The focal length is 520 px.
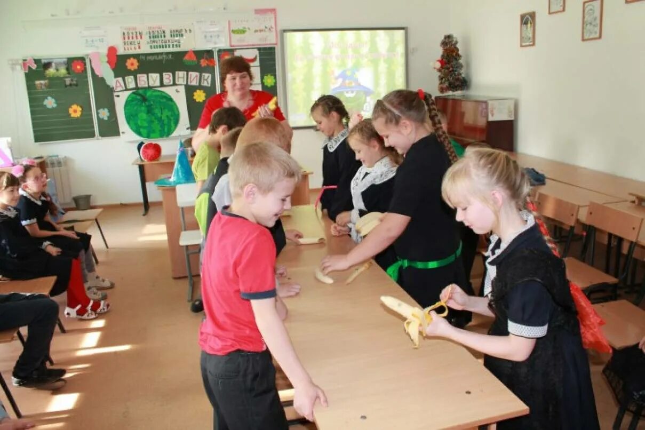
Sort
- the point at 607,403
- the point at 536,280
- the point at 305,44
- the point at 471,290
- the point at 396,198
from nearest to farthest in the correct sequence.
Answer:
the point at 536,280
the point at 396,198
the point at 607,403
the point at 471,290
the point at 305,44

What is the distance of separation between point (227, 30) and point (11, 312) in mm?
4849

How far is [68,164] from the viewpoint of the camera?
6691 mm

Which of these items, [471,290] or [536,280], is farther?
[471,290]

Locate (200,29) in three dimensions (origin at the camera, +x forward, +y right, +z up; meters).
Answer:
(6.52, -1.53, 2.32)

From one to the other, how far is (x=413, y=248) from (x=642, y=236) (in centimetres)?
169

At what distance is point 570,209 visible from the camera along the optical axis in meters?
3.39

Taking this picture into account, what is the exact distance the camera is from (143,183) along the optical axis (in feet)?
21.2

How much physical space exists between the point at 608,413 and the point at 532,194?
6.09 feet

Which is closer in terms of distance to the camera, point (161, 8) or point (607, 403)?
point (607, 403)

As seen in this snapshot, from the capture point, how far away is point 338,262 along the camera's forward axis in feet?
6.48

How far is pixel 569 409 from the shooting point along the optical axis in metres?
1.38

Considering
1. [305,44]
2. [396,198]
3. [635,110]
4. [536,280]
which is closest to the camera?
[536,280]

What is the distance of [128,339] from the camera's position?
3383 mm

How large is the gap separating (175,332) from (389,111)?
227 centimetres

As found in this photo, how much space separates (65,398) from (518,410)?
8.03 feet

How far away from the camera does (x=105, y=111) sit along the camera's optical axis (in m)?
6.59

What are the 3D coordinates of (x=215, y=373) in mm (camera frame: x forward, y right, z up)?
(1355, -279, -411)

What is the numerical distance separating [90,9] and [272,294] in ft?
20.7

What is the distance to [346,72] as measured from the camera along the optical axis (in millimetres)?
6918

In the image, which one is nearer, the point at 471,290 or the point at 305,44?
the point at 471,290

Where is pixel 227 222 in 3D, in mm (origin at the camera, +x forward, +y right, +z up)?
(1301, -238, -19)

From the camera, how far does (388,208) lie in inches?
92.7
